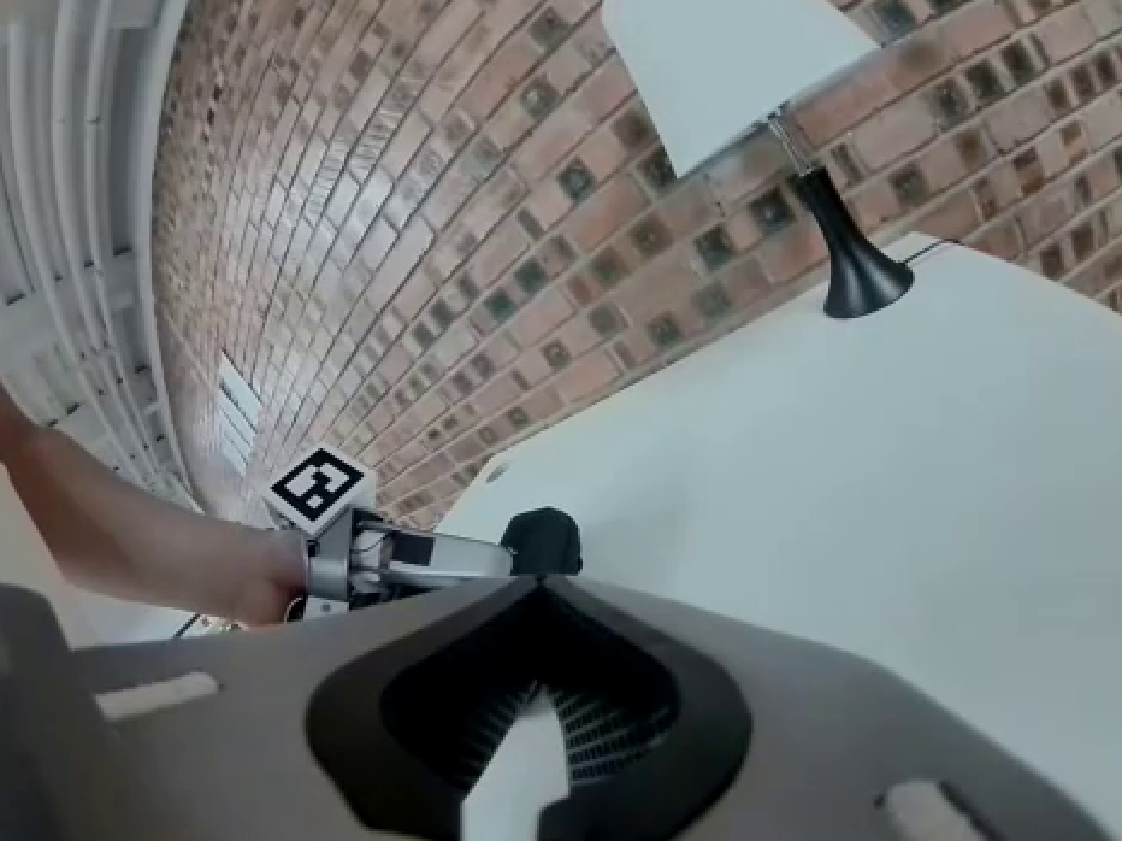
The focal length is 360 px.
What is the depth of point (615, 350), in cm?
54.5
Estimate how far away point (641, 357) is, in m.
0.533
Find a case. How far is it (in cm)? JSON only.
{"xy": [540, 540], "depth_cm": 24.5}
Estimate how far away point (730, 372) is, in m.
0.376
